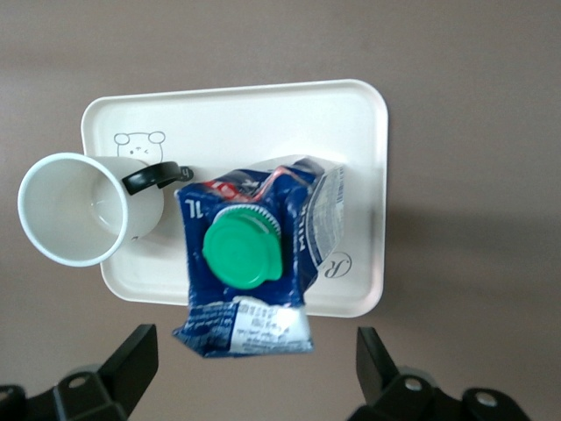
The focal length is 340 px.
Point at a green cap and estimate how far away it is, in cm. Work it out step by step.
Position in the image: (244, 254)
Endpoints: (237, 206), (245, 289)
Span in the image = √((245 − 237)² + (289 − 206)²) = 83 px
Physical span ≈ 3.4 cm
Depth = focal length × physical span / span in the image = 340 × 3.4 / 83 = 13.9 cm
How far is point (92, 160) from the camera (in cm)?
26.9
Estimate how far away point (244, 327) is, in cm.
14.3
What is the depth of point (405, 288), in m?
0.322
